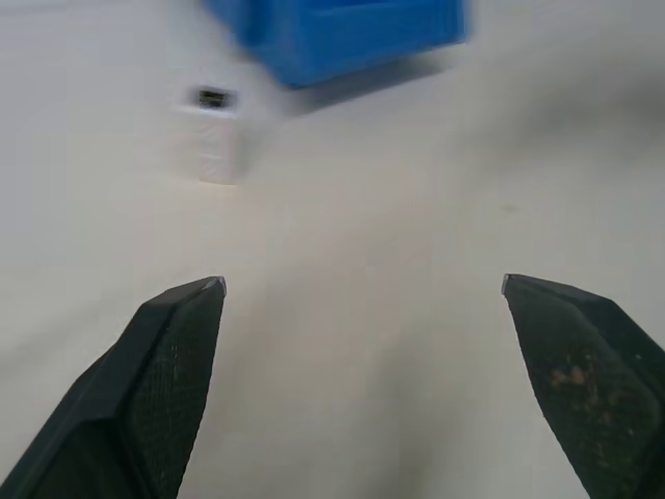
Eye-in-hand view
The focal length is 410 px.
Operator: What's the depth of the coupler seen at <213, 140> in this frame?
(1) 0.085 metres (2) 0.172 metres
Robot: 2
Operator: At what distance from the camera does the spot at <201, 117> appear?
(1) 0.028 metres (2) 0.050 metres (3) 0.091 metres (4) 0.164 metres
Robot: 4
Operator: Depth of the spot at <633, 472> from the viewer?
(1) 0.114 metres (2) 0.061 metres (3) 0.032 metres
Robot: 2
